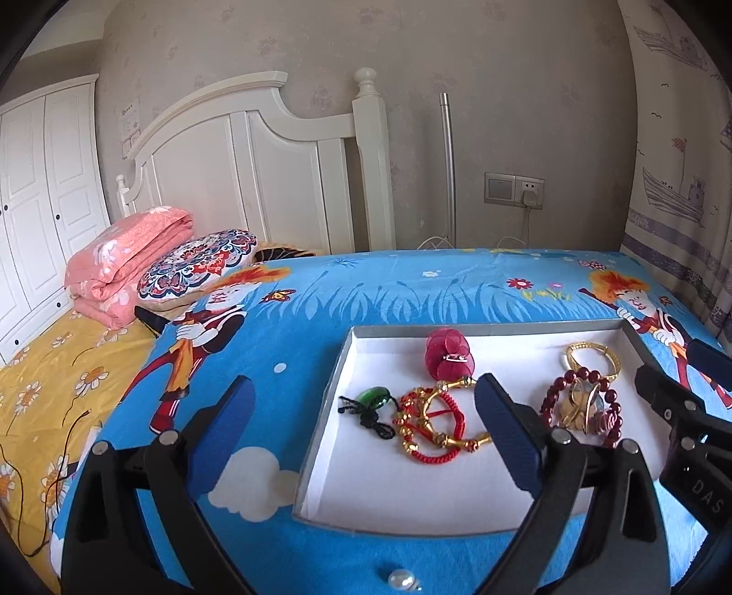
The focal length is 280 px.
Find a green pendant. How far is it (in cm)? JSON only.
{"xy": [374, 397], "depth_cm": 20.5}
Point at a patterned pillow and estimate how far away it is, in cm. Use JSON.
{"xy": [174, 282], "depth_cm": 55.8}
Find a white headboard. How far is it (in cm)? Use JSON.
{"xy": [227, 155], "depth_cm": 81.2}
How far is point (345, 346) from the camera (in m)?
0.233
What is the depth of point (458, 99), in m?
0.584
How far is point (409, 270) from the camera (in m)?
0.405
